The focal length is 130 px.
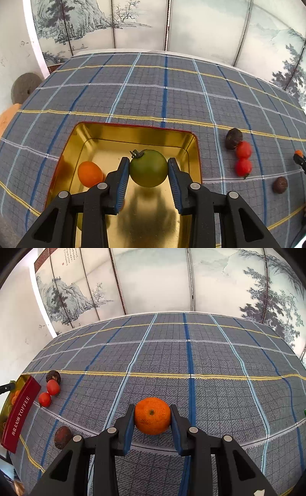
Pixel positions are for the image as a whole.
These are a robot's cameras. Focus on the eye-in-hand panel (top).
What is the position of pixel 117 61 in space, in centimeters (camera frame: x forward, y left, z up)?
(41.0, 12.0, 22.0)

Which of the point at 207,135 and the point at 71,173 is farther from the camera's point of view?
the point at 207,135

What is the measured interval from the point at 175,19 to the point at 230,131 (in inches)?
29.59

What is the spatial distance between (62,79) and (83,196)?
0.425 metres

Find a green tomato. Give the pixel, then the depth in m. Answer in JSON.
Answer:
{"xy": [148, 168], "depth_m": 0.102}

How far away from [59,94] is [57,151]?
0.625 ft

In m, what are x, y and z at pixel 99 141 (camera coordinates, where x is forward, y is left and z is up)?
(0.208, 0.090, -0.028)

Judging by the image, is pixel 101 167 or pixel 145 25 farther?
pixel 145 25

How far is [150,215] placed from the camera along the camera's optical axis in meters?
0.145

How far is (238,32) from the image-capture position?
21.51 inches

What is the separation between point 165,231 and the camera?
130mm

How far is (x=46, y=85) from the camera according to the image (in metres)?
0.325

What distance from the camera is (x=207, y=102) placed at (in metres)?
0.291

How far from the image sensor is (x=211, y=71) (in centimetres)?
40.4

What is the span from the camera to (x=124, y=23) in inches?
30.12

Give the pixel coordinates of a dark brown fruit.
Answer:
(279, 184)

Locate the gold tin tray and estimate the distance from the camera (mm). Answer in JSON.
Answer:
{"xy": [192, 144], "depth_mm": 176}

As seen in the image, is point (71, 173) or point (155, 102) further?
point (155, 102)

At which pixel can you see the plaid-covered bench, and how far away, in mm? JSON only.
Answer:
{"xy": [147, 97], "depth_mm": 289}

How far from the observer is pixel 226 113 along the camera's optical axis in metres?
0.273

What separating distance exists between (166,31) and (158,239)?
3.008 ft
